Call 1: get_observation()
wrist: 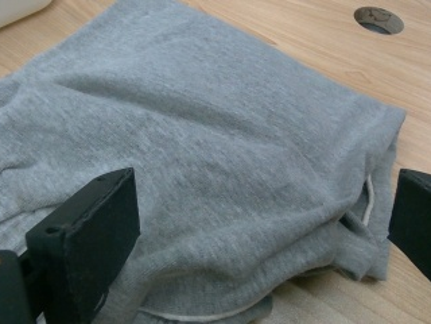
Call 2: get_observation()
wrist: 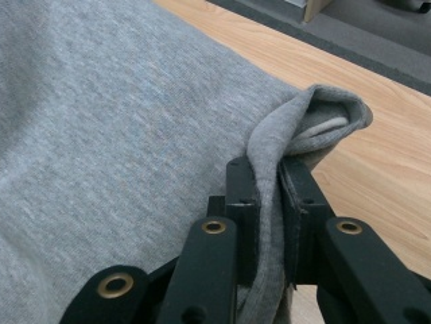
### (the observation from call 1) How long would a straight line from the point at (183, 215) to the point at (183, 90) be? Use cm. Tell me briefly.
Best guess: 6.7 cm.

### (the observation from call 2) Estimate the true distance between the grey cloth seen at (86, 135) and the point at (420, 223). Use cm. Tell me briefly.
Looks like 27.0 cm.

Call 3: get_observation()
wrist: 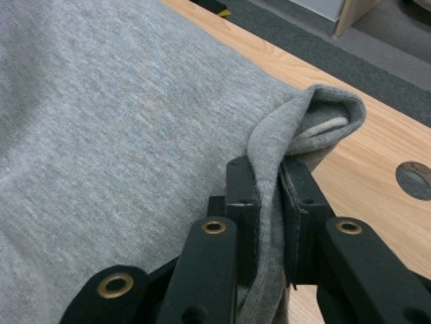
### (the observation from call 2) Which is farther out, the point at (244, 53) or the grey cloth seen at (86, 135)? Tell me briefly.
I'd go with the point at (244, 53).

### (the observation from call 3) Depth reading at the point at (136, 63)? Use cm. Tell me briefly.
Around 12.6 cm.

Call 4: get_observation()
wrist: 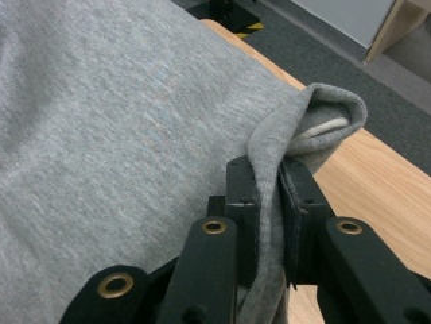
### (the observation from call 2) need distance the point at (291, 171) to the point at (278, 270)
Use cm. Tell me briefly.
Around 3.0 cm, point to point.

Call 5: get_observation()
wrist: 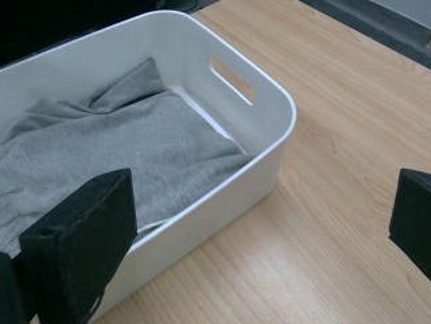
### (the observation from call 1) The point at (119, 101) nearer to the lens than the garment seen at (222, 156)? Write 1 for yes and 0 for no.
0

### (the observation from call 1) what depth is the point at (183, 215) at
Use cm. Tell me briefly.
Roughly 10.8 cm.

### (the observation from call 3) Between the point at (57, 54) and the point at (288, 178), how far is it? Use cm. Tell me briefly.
About 11.7 cm, straight-line.

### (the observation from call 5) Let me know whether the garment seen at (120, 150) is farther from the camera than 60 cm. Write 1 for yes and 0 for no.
0

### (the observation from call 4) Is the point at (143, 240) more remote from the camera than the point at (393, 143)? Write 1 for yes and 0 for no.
0

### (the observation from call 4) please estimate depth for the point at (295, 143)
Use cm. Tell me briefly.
The point at (295, 143) sits about 10.0 cm away.

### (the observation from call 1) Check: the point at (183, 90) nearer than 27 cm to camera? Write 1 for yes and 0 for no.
1

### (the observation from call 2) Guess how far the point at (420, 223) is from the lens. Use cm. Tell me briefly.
Close to 24.3 cm.

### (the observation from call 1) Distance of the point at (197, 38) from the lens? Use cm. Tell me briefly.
Estimated at 18.5 cm.

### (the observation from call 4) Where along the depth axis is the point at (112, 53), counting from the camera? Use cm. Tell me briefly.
About 13.5 cm.

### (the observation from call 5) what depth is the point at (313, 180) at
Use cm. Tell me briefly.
About 27.5 cm.

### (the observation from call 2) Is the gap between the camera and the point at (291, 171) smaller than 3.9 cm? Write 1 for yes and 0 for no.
0

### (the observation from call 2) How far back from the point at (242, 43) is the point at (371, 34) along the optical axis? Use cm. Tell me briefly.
Around 100.2 cm, I think.

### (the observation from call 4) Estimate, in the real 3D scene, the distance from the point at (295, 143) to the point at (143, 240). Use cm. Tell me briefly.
They're about 5.9 cm apart.

